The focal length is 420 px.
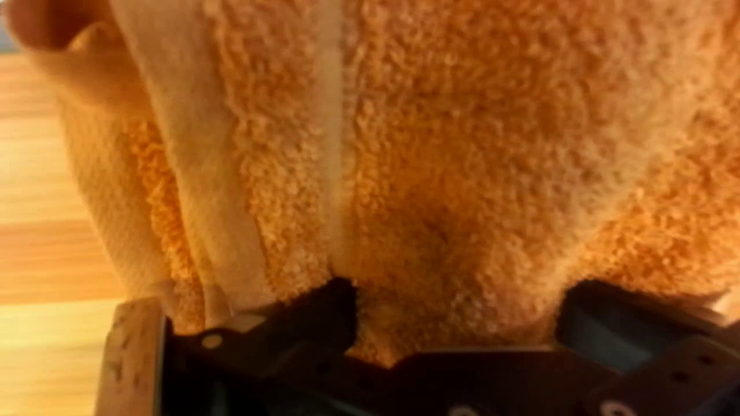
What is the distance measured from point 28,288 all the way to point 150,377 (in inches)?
3.15

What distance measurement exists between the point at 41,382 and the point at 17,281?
48 mm

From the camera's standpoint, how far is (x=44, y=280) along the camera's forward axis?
0.426 ft

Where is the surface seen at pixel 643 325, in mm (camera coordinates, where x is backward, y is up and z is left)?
(-97, -27, -63)

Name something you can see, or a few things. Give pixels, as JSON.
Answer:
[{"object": "orange cloth", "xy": [451, 145]}]

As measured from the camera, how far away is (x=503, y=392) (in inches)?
3.28

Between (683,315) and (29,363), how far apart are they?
7.88 inches

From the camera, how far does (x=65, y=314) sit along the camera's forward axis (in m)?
0.137

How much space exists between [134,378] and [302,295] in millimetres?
44

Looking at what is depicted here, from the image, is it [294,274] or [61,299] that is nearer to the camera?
[294,274]

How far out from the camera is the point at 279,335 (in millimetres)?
98

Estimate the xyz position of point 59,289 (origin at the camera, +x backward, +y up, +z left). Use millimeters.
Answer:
(-132, -25, 96)

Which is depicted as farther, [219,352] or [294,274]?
[294,274]

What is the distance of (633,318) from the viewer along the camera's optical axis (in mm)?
99

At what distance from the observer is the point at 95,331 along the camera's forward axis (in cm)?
14.2

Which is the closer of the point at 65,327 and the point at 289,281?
the point at 289,281

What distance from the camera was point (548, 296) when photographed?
4.21 inches

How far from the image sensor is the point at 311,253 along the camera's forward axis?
112mm
